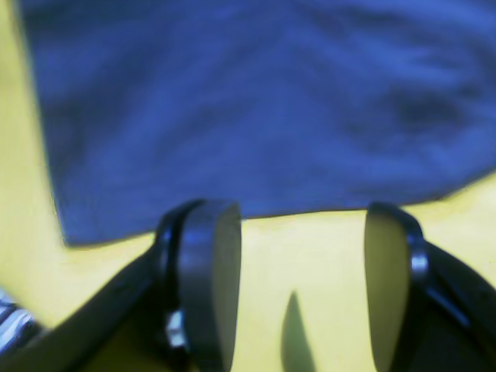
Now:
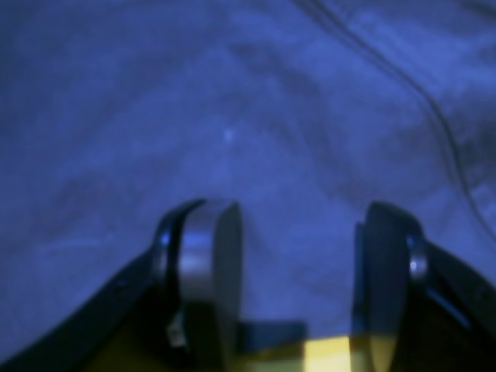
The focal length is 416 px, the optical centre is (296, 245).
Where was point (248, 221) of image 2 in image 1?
[300, 148]
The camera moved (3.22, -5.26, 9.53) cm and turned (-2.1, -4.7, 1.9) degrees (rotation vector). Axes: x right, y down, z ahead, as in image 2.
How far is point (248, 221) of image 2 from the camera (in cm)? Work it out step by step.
In image 1: (300, 148)
Lens distortion: small
With the camera's turn undone = (300, 148) rotated by (2.1, 4.7, -1.9) degrees = (331, 131)
Disparity in y = 131 - 221 = -90 px
Pixels from centre = 131 - 245 = -114 px
Depth = (focal length * move down - pixels from centre * move ahead) / disparity = (416 * (-5.26) - (-114) * 9.53) / (-90) = (-2188.16 - (-1086.42)) / (-90) = -1101.74 / (-90) = 12.2 cm
